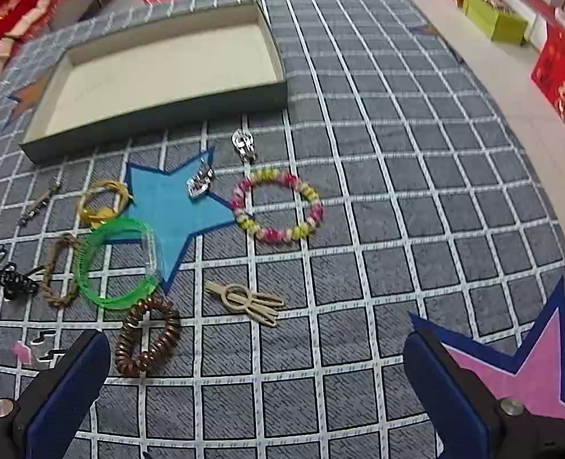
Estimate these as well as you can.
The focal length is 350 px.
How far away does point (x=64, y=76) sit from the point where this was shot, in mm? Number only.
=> 381
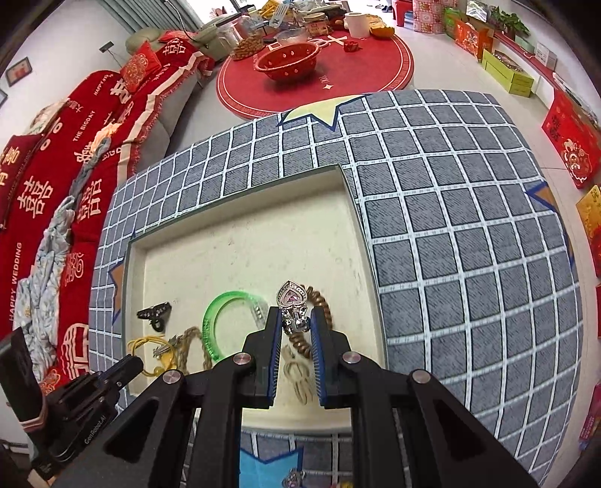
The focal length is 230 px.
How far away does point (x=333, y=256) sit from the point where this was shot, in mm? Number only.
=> 197
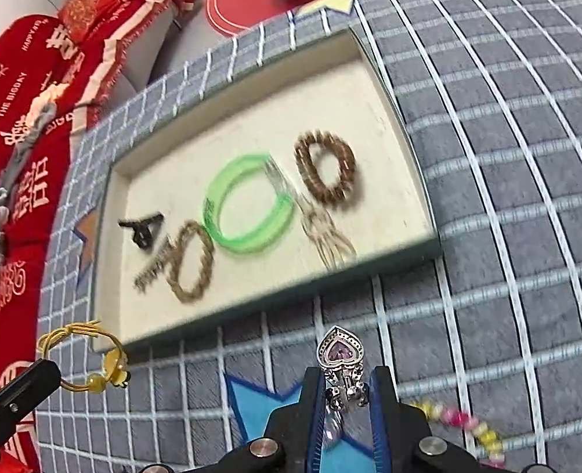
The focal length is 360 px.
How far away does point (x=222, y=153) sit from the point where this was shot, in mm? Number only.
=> 314
